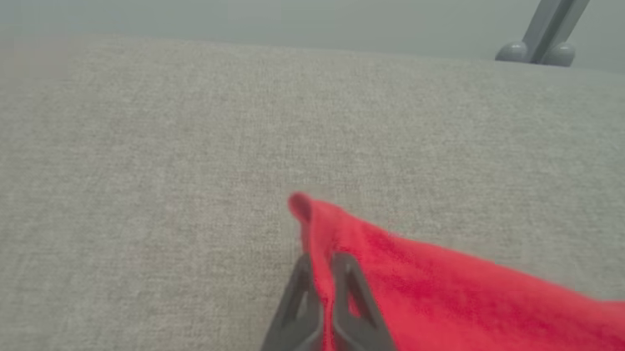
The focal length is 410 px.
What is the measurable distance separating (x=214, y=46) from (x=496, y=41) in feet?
1.46

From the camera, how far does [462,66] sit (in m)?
0.24

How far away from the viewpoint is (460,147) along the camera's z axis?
0.18m

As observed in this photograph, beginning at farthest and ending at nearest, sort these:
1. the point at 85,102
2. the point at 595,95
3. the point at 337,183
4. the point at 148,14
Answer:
the point at 148,14, the point at 595,95, the point at 85,102, the point at 337,183

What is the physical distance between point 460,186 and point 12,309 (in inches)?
5.95

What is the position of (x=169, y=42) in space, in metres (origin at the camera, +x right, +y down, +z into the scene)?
(-0.081, -0.075, 0.245)

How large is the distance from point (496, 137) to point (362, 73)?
0.08m

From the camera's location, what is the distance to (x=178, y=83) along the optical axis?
0.21 metres

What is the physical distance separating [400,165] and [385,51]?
16.76 inches

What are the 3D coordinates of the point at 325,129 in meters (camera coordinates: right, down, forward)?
(0.006, -0.019, 0.182)

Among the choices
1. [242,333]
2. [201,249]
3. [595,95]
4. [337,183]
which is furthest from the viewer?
[595,95]

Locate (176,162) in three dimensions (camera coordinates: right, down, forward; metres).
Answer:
(-0.051, -0.005, 0.161)

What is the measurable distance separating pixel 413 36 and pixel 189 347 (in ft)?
1.70

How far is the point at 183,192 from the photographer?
149 mm

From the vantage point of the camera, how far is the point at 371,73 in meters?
0.23

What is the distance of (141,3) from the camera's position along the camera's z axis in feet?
1.65

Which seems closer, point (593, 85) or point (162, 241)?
point (162, 241)

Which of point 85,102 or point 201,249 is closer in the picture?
point 201,249

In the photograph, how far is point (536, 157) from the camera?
0.576 feet

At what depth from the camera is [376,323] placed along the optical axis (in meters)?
0.08

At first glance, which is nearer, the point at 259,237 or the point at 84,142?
the point at 259,237

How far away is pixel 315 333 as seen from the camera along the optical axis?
0.07 m
